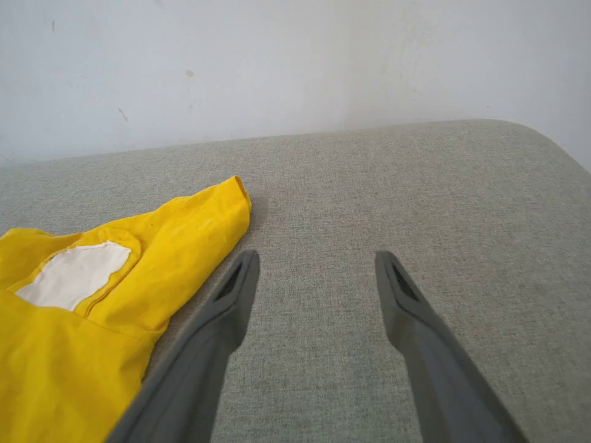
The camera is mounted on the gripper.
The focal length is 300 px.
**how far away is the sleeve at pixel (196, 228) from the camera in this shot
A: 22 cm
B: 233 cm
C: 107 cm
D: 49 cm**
A

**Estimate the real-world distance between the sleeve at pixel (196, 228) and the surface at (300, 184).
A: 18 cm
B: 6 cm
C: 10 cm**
C

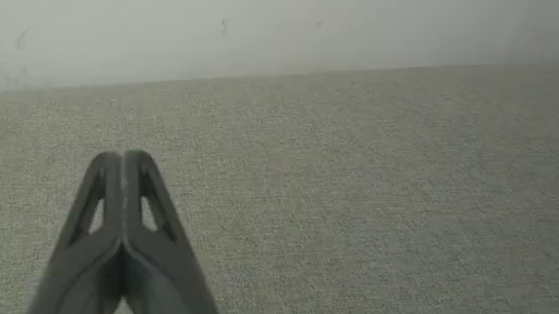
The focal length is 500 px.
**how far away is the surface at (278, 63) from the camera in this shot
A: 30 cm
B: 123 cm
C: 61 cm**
C

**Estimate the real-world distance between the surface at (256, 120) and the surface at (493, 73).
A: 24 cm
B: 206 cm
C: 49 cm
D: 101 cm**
A

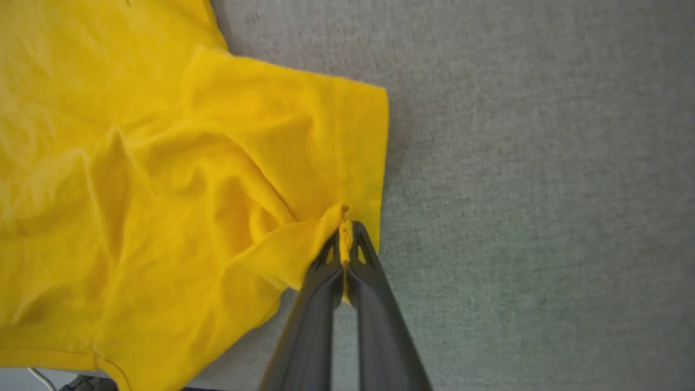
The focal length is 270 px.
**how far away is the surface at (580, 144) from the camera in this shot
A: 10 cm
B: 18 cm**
A

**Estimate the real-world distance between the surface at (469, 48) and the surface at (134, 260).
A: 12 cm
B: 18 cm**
B

